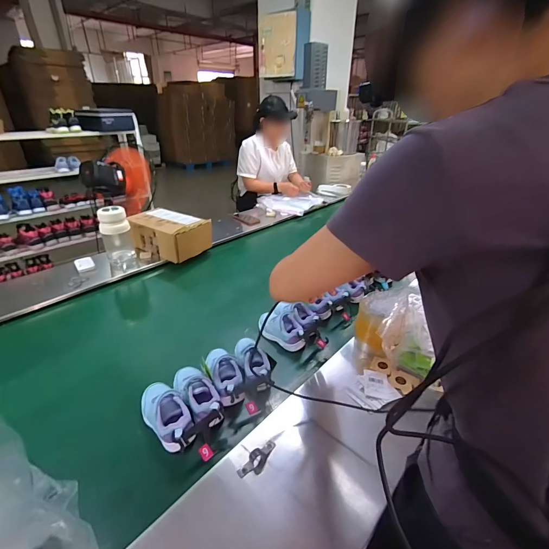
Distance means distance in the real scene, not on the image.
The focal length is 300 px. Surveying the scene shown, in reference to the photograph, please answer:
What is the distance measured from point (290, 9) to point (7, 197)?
7.156ft

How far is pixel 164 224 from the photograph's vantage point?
3.753ft

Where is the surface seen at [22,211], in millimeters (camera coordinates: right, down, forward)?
(-1492, -374, 1794)

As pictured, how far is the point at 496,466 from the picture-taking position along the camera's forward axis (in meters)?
0.329

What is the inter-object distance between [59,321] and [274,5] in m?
2.595

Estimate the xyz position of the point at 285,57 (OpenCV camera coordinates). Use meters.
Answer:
(0.080, -1.632, 2.281)

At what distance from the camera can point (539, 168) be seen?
0.239 meters

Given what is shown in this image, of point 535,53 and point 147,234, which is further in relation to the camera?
point 147,234

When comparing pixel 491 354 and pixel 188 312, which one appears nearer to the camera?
pixel 491 354

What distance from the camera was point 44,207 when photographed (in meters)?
1.854

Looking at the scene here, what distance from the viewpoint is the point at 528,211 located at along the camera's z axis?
24.5 centimetres

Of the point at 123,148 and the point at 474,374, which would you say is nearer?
the point at 474,374

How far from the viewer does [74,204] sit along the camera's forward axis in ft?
6.453

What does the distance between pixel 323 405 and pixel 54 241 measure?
2.127m

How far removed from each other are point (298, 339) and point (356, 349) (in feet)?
0.521

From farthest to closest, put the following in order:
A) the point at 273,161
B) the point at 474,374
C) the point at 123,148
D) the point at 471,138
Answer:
the point at 123,148, the point at 273,161, the point at 474,374, the point at 471,138

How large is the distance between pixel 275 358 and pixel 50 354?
60.4 cm

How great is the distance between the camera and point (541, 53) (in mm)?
281

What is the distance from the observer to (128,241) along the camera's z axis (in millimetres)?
1192

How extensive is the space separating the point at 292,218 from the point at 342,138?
105.9 cm

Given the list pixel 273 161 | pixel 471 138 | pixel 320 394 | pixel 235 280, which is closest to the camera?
pixel 471 138

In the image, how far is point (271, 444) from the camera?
1.784 feet

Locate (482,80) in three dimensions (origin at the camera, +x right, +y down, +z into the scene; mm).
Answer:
(213, -199, 310)
